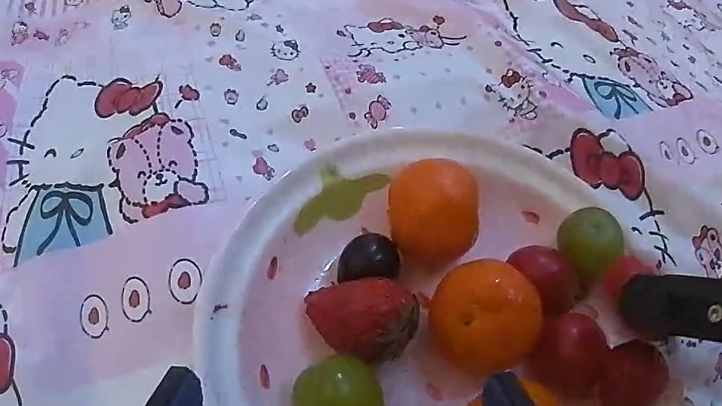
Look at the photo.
Prompt: Would you mind estimating how wide the strawberry located at (364, 318) is in cm? Reply in plain English.
Response: I'd put it at 3.8 centimetres.

Prompt: Please tell me the depth of the strawberry located at (364, 318) as seen from the camera. In cm, please. Reply in plain English.
Response: It's about 16.3 centimetres away.

Prompt: Depth of the pink cartoon-cat bedspread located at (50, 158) from the viewer in cm? Reply in plain English.
Response: Approximately 20.9 centimetres.

